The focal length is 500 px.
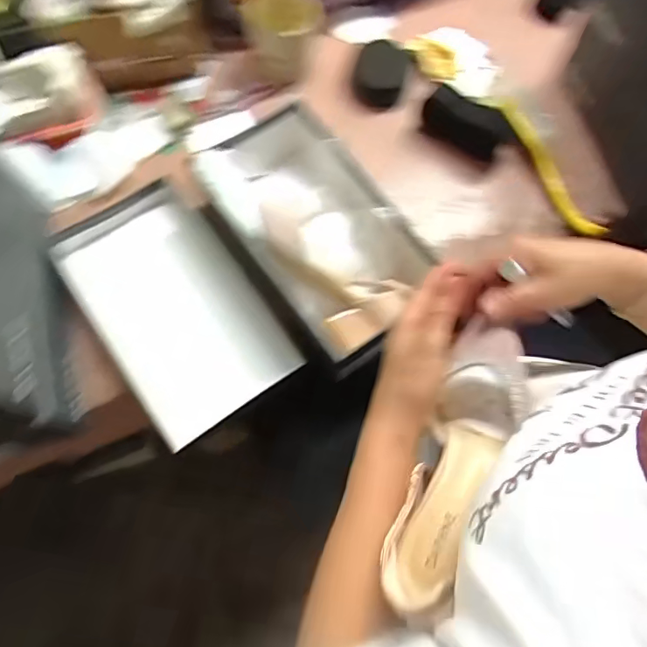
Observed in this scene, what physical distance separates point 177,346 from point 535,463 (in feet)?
1.37

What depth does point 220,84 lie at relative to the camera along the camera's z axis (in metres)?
0.70

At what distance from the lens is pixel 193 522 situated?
37.85 inches

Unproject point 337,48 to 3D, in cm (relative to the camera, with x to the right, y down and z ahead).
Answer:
(2.0, -41.0, 75.2)

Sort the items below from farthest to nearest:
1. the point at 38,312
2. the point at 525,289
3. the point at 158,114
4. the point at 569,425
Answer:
the point at 158,114, the point at 38,312, the point at 525,289, the point at 569,425

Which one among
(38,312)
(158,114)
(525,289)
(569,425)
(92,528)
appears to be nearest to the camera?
(569,425)

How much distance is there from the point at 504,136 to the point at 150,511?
86.3 centimetres

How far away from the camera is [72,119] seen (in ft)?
2.06

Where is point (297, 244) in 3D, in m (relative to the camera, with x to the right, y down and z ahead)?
(-0.029, -0.090, 0.572)

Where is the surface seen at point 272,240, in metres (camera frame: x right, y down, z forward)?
(-0.056, -0.091, 0.553)

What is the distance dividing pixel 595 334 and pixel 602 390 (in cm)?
24.0

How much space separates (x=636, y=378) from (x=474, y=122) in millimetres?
456

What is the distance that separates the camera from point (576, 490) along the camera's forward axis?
264 millimetres

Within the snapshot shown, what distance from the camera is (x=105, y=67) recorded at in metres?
0.66

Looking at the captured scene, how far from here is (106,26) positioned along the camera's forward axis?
612mm

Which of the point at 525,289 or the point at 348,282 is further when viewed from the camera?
the point at 348,282

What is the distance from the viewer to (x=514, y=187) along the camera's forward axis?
0.67 meters

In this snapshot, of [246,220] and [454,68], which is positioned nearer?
[246,220]

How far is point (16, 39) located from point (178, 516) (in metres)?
0.79

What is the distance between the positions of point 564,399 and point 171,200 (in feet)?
1.63

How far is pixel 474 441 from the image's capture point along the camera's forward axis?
0.40 metres

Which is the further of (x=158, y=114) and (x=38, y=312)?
(x=158, y=114)

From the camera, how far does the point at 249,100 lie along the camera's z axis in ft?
2.35
